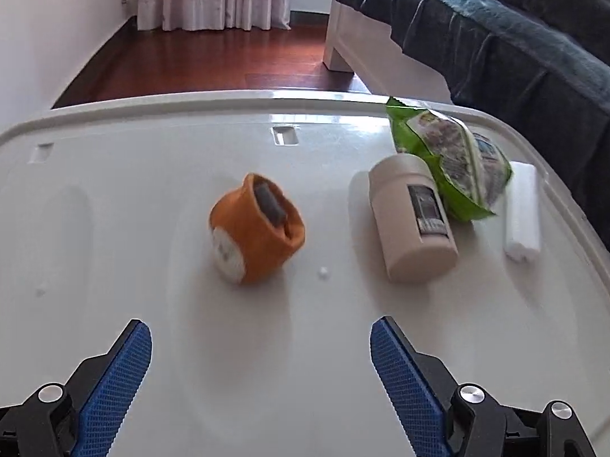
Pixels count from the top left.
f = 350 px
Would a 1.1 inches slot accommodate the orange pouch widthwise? no
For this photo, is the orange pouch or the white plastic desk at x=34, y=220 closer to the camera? the orange pouch
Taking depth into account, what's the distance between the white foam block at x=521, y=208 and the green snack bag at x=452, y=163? 3.3 inches
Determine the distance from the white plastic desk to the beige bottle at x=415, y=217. 10.1 inches
